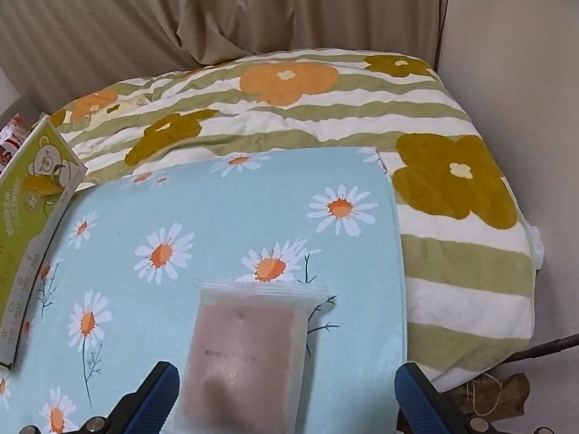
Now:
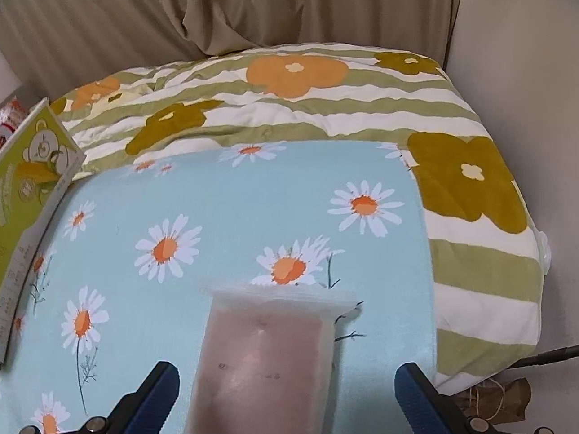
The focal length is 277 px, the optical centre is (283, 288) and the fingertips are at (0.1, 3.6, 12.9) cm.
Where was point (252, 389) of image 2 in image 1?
[233, 372]
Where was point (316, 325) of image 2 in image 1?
[289, 315]
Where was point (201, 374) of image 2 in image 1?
[190, 360]
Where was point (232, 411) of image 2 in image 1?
[216, 392]
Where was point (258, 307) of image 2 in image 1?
[239, 300]
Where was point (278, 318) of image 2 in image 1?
[255, 309]
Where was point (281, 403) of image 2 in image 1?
[258, 383]
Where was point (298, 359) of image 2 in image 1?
[273, 345]
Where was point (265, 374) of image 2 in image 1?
[244, 358]
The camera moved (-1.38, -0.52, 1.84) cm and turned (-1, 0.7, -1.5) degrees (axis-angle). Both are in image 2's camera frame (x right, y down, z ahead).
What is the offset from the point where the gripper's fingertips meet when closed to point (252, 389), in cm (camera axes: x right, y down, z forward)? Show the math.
Same point in image 1: (233, 372)
Lens distortion: small
With the camera's turn undone = (233, 372) rotated by (1, -0.7, 1.5) degrees = (228, 366)
Shift in x = 228 - 252 = -24 px
Pixels from centre = 228 - 283 = -55 px
Depth = (focal length × move right - pixels from centre × move ahead) / shift = (277 × (-1.38) - (-55) × 1.84) / (-24) = (-382.26 - (-101.2)) / (-24) = -281.06 / (-24) = 11.7 cm
Right of the camera ≈ -1.4 cm
Down from the camera ≈ 4.5 cm
Offset = (right, down, depth) - fingertips = (-1.4, 4.5, 11.7) - (0.1, 3.6, 12.9) = (-1.5, 0.9, -1.2) cm
Would closing now pinch that exact spot? yes
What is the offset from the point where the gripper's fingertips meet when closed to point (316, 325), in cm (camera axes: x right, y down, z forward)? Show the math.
Same point in image 1: (289, 315)
Lens distortion: small
With the camera's turn undone = (289, 315) rotated by (1, -0.7, 1.5) degrees = (285, 310)
Shift in x = 285 - 316 = -31 px
Pixels from centre = 285 - 283 = 2 px
Depth = (focal length × move right - pixels from centre × move ahead) / shift = (277 × (-1.38) - 2 × 1.84) / (-31) = (-382.26 - 3.68) / (-31) = -385.94 / (-31) = 12.4 cm
Right of the camera = (x - centre x) × depth / focal length = (316 - 283) × 12.4 / 277 = 1.5 cm
Down from the camera = (y - centre y) × depth / focal length = (325 - 288) × 12.4 / 277 = 1.7 cm
Offset = (right, down, depth) - fingertips = (1.5, 1.7, 12.4) - (0.1, 3.6, 12.9) = (1.4, -1.9, -0.5) cm
Would closing now pinch that exact spot? no
